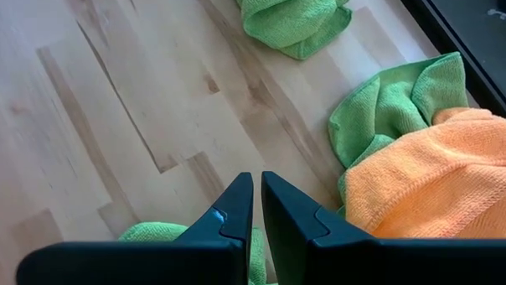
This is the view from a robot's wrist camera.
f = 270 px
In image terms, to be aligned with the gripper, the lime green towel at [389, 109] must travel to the left.
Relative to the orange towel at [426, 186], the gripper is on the left.
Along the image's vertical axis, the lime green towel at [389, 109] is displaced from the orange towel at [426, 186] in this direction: up.
